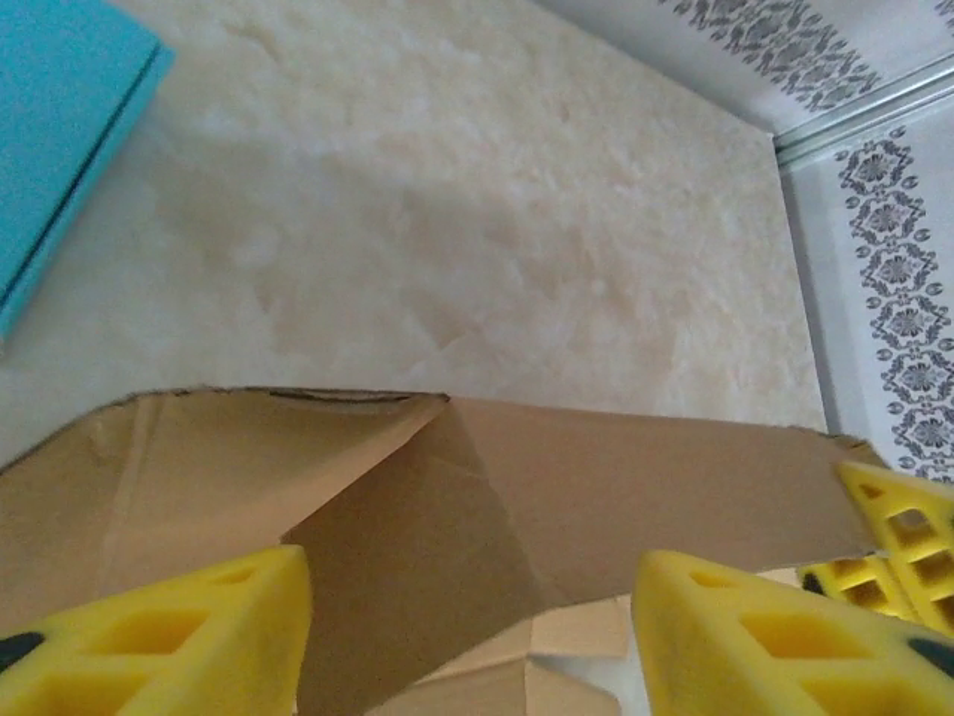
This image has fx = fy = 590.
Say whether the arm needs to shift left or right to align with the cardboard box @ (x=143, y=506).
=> left
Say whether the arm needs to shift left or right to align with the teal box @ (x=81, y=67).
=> left
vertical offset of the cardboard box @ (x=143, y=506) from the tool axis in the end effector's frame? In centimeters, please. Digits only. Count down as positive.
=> 7.4
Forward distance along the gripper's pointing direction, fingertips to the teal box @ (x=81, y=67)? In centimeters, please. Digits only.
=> 15.5
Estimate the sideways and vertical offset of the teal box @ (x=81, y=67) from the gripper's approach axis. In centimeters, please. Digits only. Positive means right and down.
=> -13.6, -7.6
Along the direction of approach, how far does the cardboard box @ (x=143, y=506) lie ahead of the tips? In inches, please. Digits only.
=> 4.1
